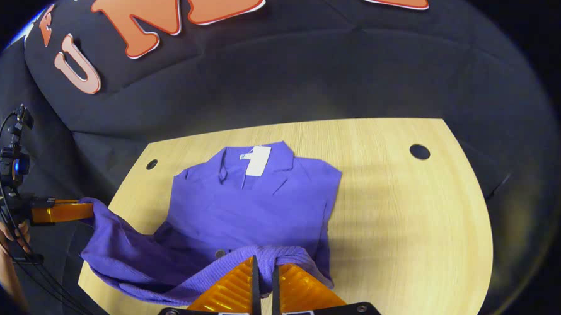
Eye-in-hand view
The camera's distance to pixel 331,190 comes out to 40.0cm.
In camera coordinates, pixel 358,87 has a depth of 44.1cm.
The depth of pixel 197,265 is 29.5cm.
Pixel 264,116 lies at roughly 58.6cm from the camera.
By my estimate, pixel 376,185 is 39.0cm from the camera.
